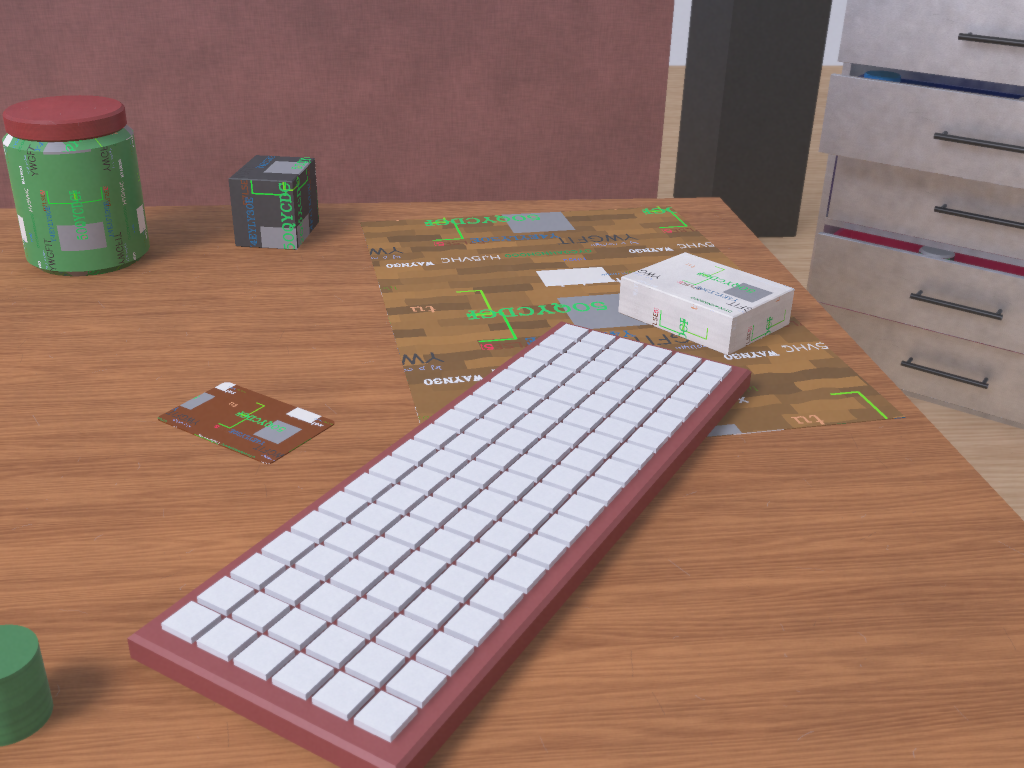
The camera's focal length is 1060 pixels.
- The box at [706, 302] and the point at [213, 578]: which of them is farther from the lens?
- The box at [706, 302]
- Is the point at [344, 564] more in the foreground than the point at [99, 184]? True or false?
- True
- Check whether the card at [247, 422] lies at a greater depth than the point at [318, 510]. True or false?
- True
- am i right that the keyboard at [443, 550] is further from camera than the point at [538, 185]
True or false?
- False
